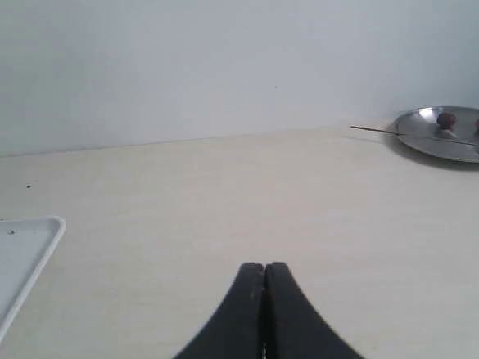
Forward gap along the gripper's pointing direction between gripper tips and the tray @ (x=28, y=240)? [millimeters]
320 mm
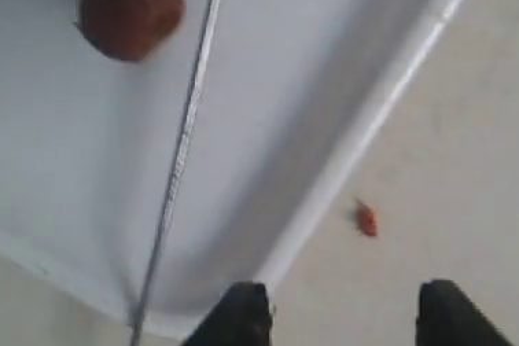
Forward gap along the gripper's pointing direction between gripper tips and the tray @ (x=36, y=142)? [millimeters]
72 mm
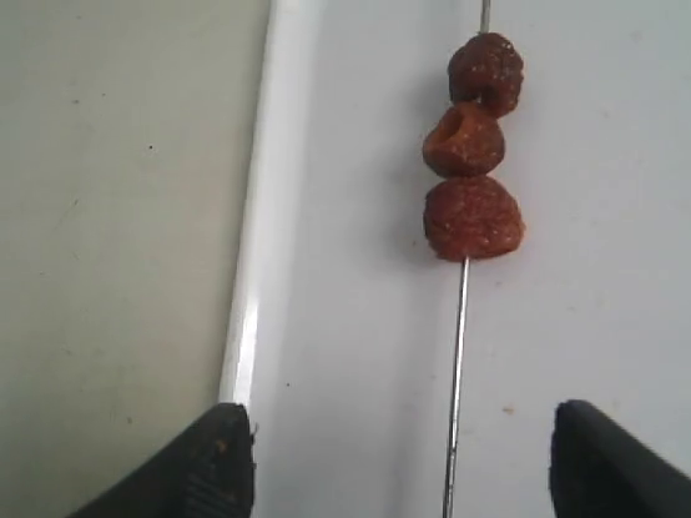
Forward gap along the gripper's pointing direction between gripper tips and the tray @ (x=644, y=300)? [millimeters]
56 mm
